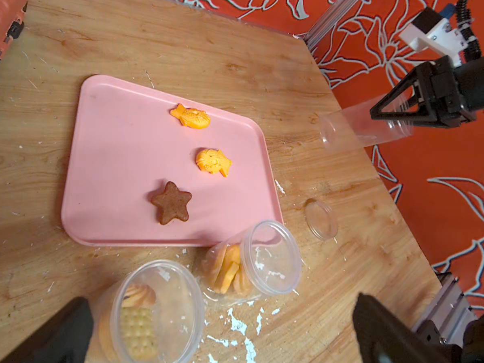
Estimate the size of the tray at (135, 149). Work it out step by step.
Physical size ≈ 31.2 cm
Opposite edges: (70, 156), (275, 189)
Apparent size = sqrt((275 - 70)^2 + (189 - 156)^2) = 208 px
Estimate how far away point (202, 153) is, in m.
0.407
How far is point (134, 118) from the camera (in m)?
0.388
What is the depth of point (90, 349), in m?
0.249
